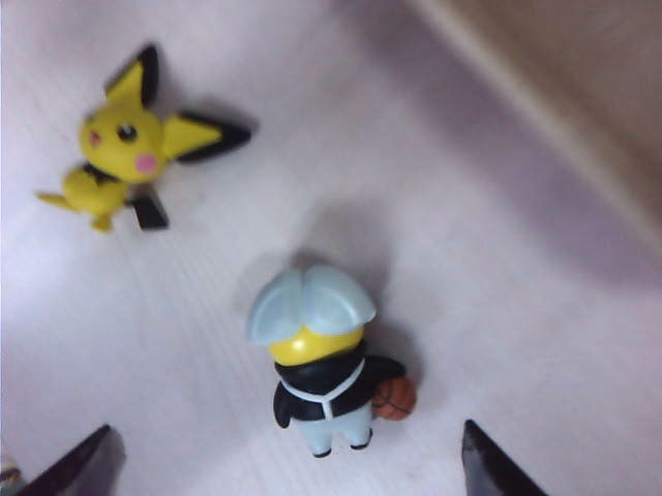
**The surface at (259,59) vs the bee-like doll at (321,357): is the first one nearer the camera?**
No.

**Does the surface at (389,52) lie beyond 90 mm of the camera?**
Yes.

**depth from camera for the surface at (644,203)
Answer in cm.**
The depth is 15.0 cm.

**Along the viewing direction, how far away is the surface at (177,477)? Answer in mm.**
Its depth is about 186 mm.

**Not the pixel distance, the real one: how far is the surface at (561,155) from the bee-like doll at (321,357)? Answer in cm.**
My estimate is 10.3 cm.

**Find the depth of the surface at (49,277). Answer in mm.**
207 mm.

